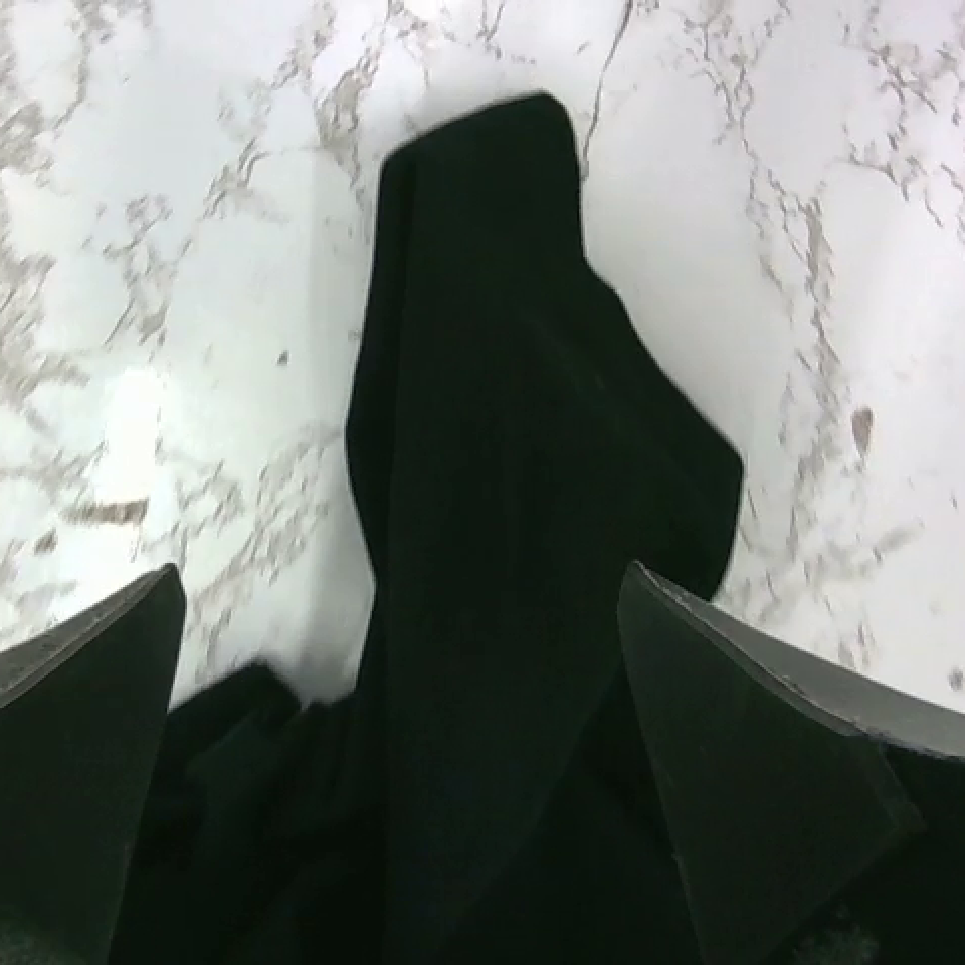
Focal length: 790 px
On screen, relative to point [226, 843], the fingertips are higher.
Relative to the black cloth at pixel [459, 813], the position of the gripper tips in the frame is higher.
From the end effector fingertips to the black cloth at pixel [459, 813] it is 10.4 centimetres.
